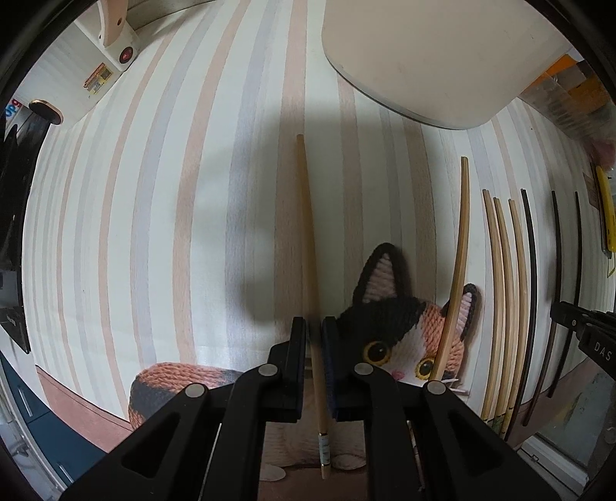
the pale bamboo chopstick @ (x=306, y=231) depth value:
13.0 cm
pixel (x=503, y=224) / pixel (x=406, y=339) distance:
11.6 cm
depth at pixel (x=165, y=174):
12.9 cm
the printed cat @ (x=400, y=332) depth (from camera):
13.0 cm
